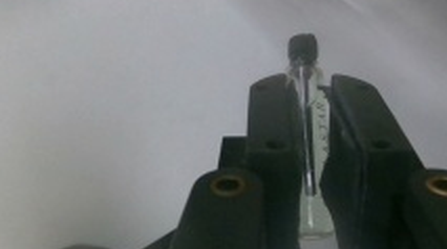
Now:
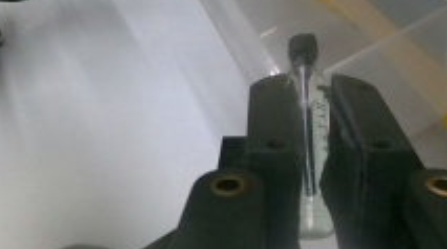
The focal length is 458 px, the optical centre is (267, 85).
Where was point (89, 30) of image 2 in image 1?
out of view
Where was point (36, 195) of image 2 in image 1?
[0, 48]
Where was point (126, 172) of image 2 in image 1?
[102, 10]
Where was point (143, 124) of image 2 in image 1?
out of view
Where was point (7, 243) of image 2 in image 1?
out of view
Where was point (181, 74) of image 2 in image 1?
out of view
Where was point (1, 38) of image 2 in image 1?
out of view
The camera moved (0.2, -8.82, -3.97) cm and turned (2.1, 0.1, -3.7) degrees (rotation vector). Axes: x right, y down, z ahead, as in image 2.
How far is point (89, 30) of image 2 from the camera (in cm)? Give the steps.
In image 1: out of view, so can't triangulate
Depth ≈ 37.0 cm
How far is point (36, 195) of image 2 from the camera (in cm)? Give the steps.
In image 1: (0, 48)
Lens distortion: small
With the camera's turn undone = (0, 48) rotated by (-2.1, -0.1, 3.7) degrees = (2, 48)
Shift in y = 48 − 195 = -147 px
Pixels from centre = 48 − 85 = -37 px
Depth = (focal length × move down − pixels from centre × move ahead) ÷ shift = (458 × (-8.82) − (-37) × (-3.97)) ÷ (-147) = (-4039.56 − 146.89) ÷ (-147) = -4186.45 ÷ (-147) = 28.5 cm
